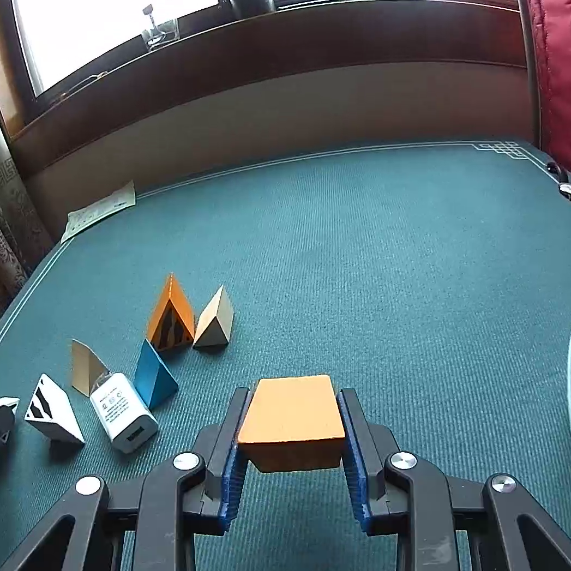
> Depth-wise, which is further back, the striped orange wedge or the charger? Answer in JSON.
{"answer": "striped orange wedge"}
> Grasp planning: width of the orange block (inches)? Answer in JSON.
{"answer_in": 1.2}
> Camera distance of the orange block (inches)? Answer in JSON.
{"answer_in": 3.8}
